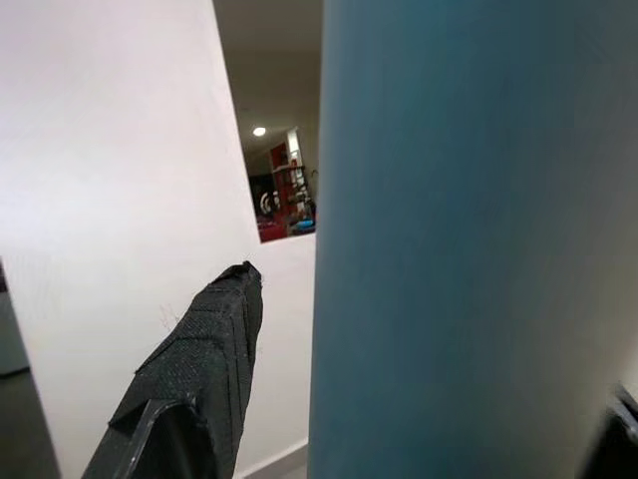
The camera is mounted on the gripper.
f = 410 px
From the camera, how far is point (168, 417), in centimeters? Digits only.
5.9
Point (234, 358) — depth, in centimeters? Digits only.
7.5
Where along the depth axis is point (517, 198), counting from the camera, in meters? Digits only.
0.038
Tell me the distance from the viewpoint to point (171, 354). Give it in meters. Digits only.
0.067
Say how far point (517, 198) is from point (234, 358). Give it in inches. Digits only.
2.2
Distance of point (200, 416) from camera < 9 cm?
Yes.
